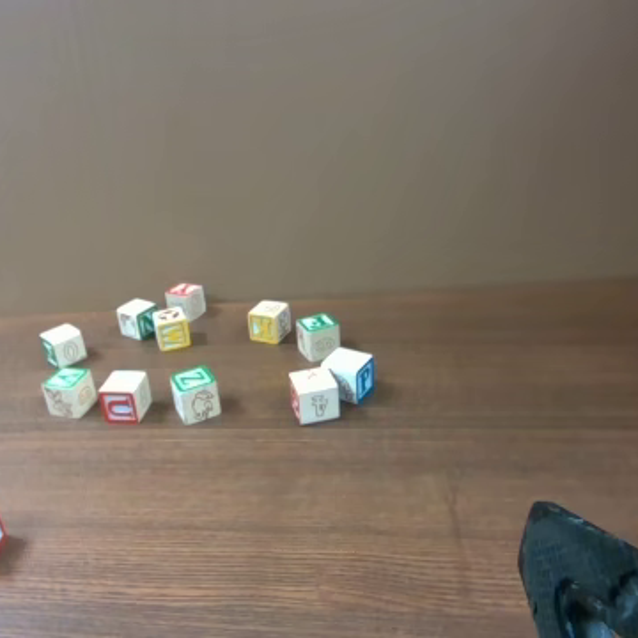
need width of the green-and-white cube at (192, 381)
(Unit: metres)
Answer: Around 0.034 metres across.
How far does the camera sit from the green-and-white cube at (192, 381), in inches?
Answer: The camera is 17.4 inches from the green-and-white cube at (192, 381).
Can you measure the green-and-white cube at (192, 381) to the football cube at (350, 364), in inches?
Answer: Looks like 4.8 inches.
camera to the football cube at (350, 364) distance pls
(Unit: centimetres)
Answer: About 43.8 centimetres.
